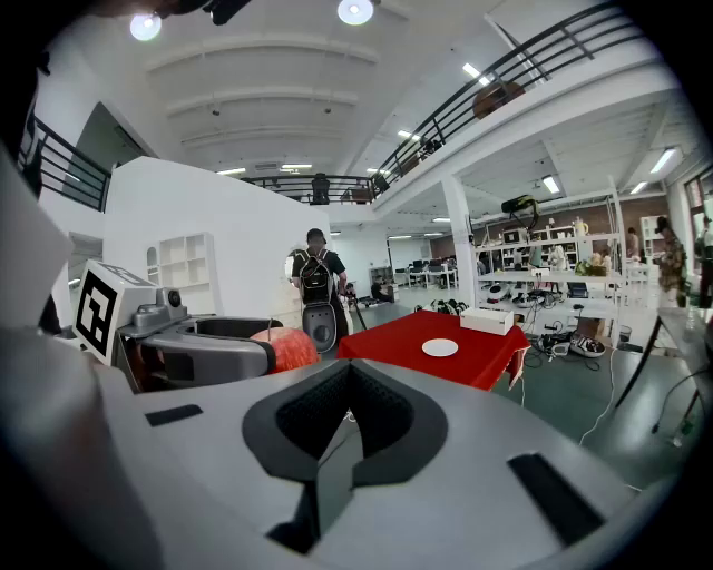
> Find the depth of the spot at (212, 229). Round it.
1.8 m
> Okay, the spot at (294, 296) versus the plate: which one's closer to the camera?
The plate
